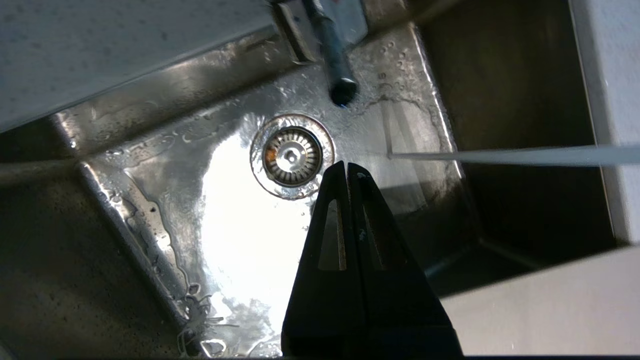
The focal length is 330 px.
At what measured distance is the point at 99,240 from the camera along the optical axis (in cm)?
37.0

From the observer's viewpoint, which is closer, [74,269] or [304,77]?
[74,269]

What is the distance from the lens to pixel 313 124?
44.2 centimetres

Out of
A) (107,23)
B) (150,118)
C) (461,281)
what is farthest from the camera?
(461,281)

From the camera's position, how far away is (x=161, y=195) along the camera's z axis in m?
0.412

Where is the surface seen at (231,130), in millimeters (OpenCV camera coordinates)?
(-112, -71, 417)

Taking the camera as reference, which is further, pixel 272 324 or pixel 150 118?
pixel 272 324

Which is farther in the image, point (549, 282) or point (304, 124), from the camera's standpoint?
point (304, 124)

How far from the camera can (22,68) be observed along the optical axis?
18.1 cm

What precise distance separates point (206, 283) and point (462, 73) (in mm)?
445

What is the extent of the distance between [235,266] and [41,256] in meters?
0.220

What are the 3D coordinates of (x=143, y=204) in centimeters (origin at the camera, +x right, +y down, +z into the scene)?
(-22.1, 2.4, 40.8)

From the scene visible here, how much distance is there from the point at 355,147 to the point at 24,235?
37.0cm

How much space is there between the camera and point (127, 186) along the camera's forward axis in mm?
400

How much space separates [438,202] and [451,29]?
24.6 cm

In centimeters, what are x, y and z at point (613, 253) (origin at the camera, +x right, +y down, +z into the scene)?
(31.0, 7.2, 33.9)

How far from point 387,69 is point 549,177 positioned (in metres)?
0.244

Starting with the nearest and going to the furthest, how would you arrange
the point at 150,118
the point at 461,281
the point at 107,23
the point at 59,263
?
1. the point at 107,23
2. the point at 59,263
3. the point at 150,118
4. the point at 461,281

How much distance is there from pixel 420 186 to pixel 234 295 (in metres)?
0.316

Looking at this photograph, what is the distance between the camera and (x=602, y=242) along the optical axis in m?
0.348

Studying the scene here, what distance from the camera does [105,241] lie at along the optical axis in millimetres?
377

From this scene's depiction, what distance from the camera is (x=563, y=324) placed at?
32.8 centimetres

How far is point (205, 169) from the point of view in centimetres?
41.9
